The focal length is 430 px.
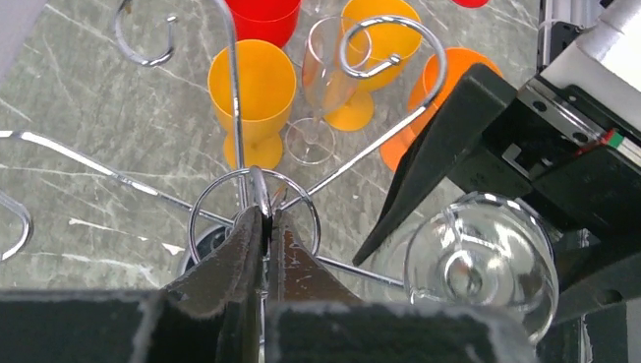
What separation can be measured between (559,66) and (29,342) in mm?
196

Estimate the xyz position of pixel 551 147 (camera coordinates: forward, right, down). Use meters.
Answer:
(0.205, 0.107, -0.016)

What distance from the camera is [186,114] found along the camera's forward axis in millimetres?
536

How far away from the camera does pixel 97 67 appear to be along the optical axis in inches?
21.18

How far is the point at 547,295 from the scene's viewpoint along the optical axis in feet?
0.535

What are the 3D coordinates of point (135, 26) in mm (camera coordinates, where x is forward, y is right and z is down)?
(565, -259, -217)

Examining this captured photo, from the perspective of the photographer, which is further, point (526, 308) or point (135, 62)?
point (135, 62)

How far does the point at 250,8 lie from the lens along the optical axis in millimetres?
467

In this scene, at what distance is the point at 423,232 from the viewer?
173mm

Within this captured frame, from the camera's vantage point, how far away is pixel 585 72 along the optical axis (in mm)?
169

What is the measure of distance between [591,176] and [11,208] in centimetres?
54.6

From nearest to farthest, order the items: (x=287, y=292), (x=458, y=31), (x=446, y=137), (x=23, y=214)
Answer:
(x=287, y=292) → (x=446, y=137) → (x=23, y=214) → (x=458, y=31)

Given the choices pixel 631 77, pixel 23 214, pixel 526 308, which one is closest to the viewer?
pixel 631 77

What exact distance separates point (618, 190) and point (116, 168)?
0.495 meters

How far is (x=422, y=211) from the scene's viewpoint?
1.777 feet

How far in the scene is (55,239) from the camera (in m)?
0.466

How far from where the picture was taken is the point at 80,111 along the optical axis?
51.6 cm

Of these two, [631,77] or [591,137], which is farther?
[591,137]

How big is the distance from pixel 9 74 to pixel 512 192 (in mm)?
601

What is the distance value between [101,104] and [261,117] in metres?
0.227

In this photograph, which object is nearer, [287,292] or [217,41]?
[287,292]

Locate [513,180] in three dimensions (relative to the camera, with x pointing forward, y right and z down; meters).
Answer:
(0.221, 0.097, -0.001)

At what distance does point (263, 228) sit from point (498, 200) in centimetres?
10.1
